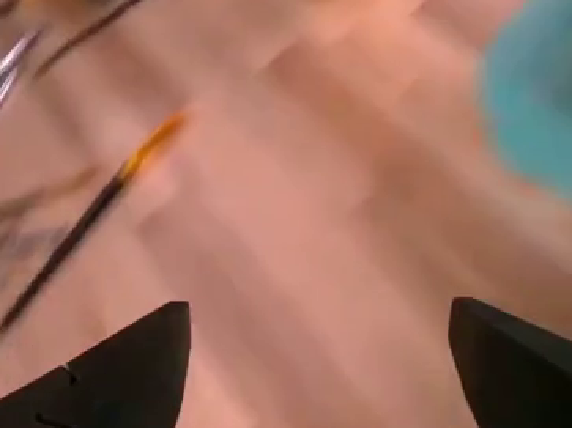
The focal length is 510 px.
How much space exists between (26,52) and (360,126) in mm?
293

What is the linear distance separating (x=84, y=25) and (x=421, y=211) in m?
0.310

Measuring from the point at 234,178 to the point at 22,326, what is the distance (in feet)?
0.529

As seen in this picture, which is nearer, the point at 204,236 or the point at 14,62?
the point at 204,236

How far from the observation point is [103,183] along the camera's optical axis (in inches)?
13.34

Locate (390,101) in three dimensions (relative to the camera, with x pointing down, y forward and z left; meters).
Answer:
(-0.065, 0.299, -0.060)

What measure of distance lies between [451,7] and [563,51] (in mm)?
71

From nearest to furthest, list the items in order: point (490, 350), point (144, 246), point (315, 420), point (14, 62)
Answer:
point (490, 350) < point (315, 420) < point (144, 246) < point (14, 62)

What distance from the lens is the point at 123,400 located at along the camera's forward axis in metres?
0.070

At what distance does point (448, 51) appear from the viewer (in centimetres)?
30.0

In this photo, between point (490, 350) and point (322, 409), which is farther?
point (322, 409)

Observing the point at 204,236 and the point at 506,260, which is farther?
the point at 204,236

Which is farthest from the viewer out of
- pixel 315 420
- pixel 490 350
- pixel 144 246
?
pixel 144 246

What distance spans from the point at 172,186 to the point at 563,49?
9.32 inches

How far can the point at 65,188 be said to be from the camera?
34.7 centimetres

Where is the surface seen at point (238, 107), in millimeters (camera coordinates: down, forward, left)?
(-68, 330, 31)

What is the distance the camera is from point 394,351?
244 millimetres

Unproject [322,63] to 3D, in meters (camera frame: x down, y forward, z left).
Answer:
(-0.094, 0.324, -0.023)

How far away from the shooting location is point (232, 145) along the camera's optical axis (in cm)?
32.0

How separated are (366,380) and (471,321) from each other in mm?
160

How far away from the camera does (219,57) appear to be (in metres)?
0.352

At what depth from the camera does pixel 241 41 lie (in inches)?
13.82

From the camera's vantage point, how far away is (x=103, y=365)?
7.2 cm
